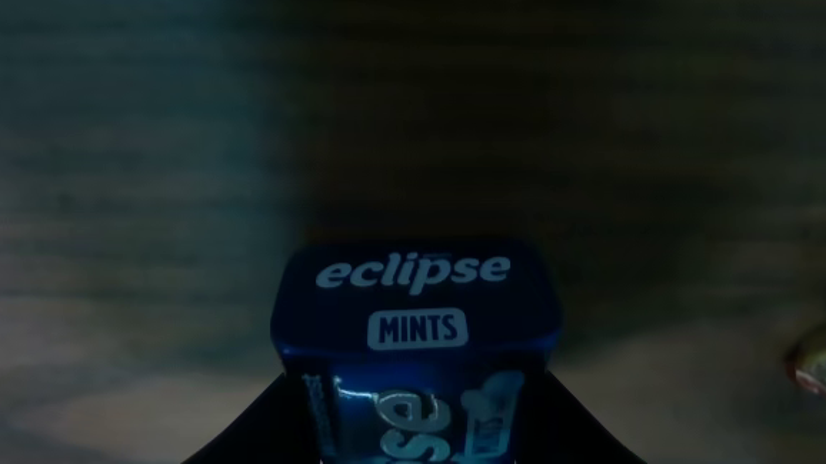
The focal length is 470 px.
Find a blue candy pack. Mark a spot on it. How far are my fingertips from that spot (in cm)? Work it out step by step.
Where the fingertips would meet: pixel (429, 355), depth ≈ 9.9 cm
Blue candy pack: pixel (416, 321), depth ≈ 6.3 cm
Forward = object depth - fingertip depth = 6.3 - 9.9 = -3.6 cm
Right of the fingertips ≈ -0.2 cm
Down from the fingertips ≈ -1.6 cm
Distance = √(forward² + right² + down²) = √((-3.6)² + (-0.2)² + (-1.6)²) = 3.9 cm
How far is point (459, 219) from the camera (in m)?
0.076
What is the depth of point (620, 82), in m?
0.063
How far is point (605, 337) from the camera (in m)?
0.095
